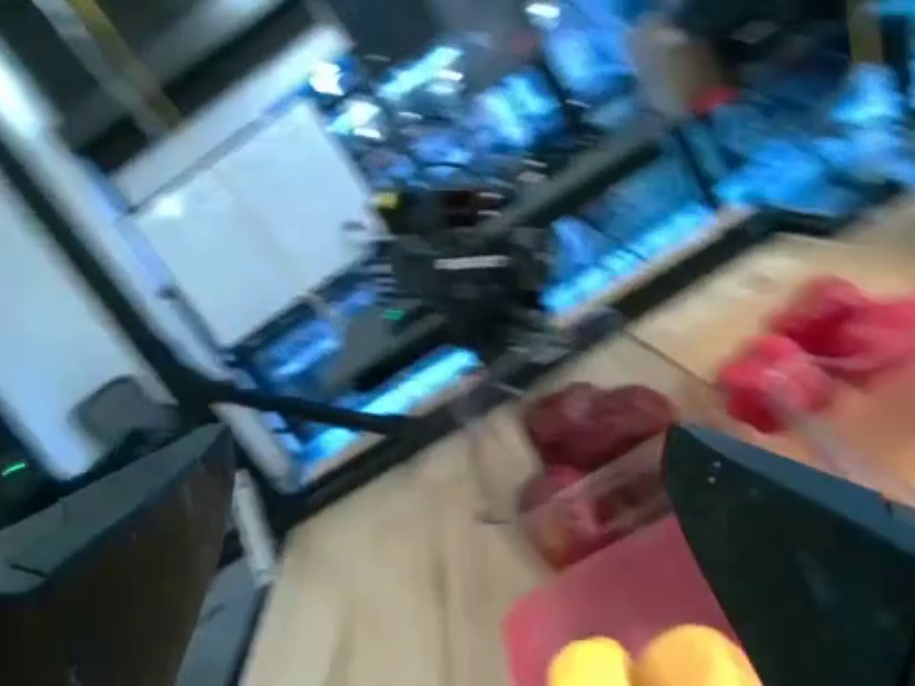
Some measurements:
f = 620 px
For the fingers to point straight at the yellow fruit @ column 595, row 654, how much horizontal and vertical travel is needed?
It needs 9.0cm right and 21.1cm down.
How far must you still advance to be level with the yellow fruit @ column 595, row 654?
I'd say 15.1cm.
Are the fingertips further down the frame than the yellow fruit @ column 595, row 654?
No.
